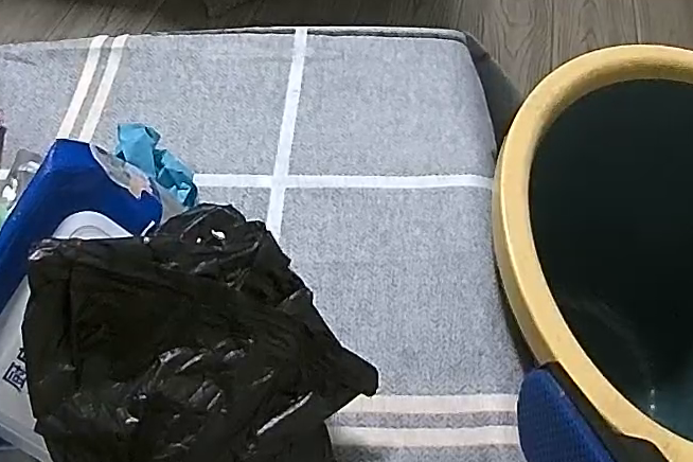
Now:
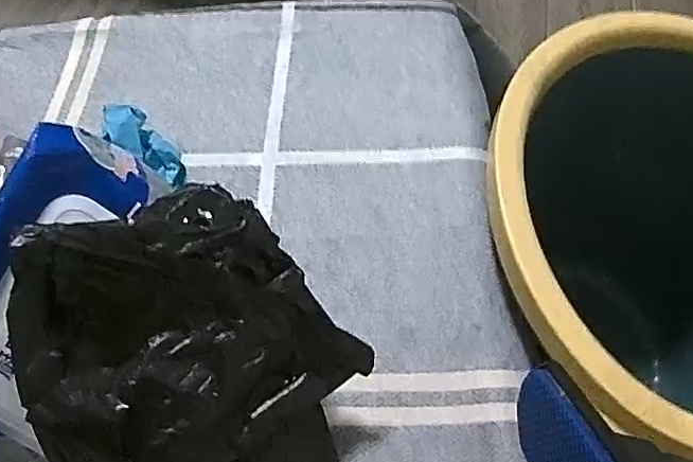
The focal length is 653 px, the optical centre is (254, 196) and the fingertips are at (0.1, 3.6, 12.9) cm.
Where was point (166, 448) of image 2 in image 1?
out of view
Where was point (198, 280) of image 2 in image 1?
[210, 299]
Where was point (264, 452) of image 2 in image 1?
out of view
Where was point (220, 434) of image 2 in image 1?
[226, 450]
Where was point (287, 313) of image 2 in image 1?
[295, 333]
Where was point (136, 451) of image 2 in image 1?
out of view
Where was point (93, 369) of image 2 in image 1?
[105, 383]
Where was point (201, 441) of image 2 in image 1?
[207, 456]
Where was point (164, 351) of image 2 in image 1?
[175, 367]
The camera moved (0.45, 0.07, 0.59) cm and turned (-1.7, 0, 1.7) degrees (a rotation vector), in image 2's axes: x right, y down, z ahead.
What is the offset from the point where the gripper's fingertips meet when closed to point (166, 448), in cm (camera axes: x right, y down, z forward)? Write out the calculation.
Same point in image 1: out of view, so can't triangulate
Depth by eye ≈ 21.0 cm
Right of the camera ≈ -3.0 cm
Down from the camera ≈ 8.6 cm
Offset = (right, down, depth) - fingertips = (-3.0, 8.6, 21.0) - (0.1, 3.6, 12.9) = (-3.1, 5.0, 8.1) cm
If I closed now, would that point be between the fingertips? no
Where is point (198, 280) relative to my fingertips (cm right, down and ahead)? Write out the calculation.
Same point in image 1: (210, 299)
Lens distortion: small
Corrected for the turn = (210, 299) rotated by (1.7, 0, -1.7) degrees = (213, 280)
Parallax in x = 213 - 198 = 15 px
Pixels from centre = 213 - 254 = -41 px
Depth = (focal length × move right - pixels from centre × move ahead) / parallax = (653 × 0.45 - (-41) × 0.59) / 15 = (293.85 - (-24.19)) / 15 = 318.04 / 15 = 21.2 cm
Right of the camera = (x - centre x) × depth / focal length = (198 - 254) × 21.2 / 653 = -1.8 cm
Down from the camera = (y - centre y) × depth / focal length = (280 - 196) × 21.2 / 653 = 2.7 cm
Offset = (right, down, depth) - fingertips = (-1.8, 2.7, 21.2) - (0.1, 3.6, 12.9) = (-1.9, -0.9, 8.3) cm
If I closed now, would that point be between the fingertips? no
